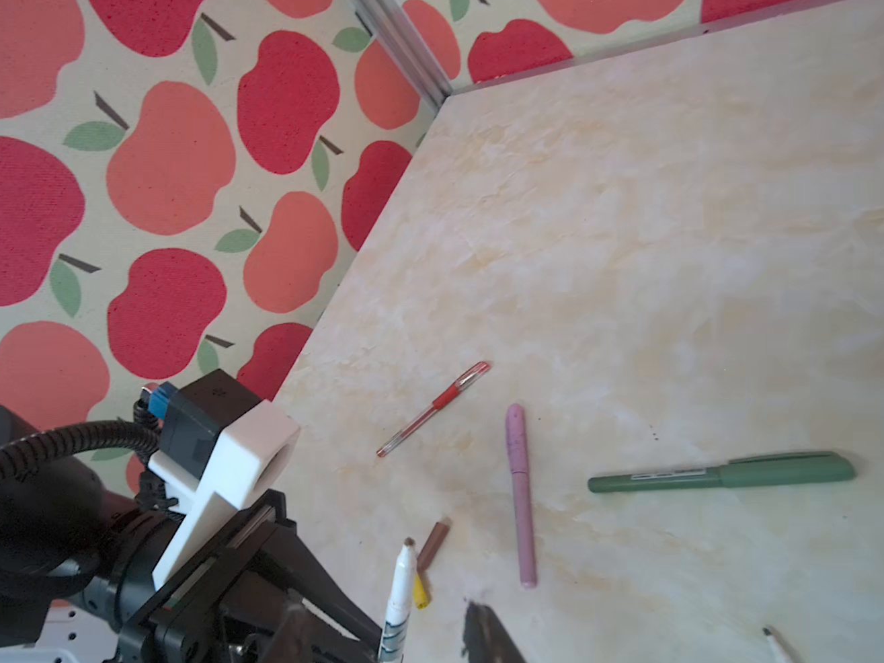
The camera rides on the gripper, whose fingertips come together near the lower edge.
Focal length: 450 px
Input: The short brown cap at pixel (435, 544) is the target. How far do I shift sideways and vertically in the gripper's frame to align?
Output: Shift 4.7 cm right and 21.8 cm down.
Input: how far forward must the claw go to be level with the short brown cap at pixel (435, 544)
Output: Close to 22.9 cm.
